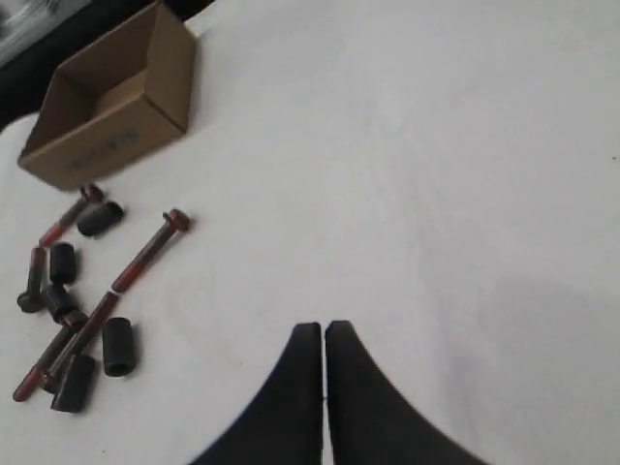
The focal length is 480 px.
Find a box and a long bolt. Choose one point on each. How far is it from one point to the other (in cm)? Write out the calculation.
Box: pixel (108, 145), depth ~ 39.9 cm
Long bolt: pixel (150, 250), depth ~ 32.5 cm
Difference in the image plane ~ 10.1 cm
Depth difference = 39.9 - 32.5 = 7.4 cm
Distance = sqrt(difference in the image plane**2 + depth difference**2) = sqrt(10.1**2 + 7.4**2) = 12.5 cm
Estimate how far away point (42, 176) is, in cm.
42.4
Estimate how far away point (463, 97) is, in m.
0.250
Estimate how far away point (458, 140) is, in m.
0.238
